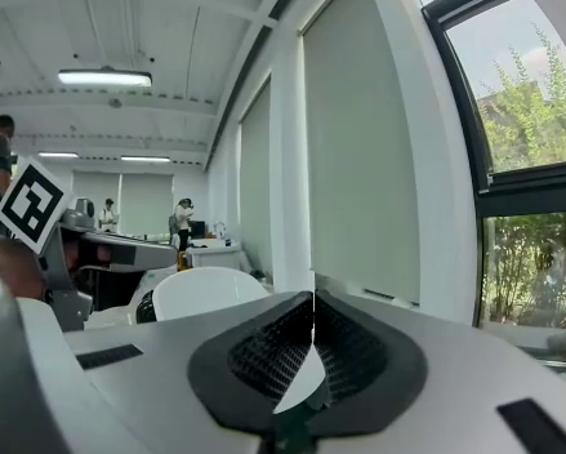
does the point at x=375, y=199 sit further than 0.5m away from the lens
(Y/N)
Y
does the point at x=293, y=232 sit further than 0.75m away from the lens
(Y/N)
Y
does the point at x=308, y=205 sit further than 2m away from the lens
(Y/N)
N
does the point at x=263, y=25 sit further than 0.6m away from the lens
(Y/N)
Y
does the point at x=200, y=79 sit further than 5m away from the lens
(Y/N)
N
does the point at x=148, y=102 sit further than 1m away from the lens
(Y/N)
Y
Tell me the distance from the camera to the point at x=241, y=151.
Seen from the camera, the point at x=241, y=151 lies at a depth of 2.86m.
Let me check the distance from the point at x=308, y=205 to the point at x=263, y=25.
Between the point at x=308, y=205 and the point at x=263, y=25, the distance is 1.80m.
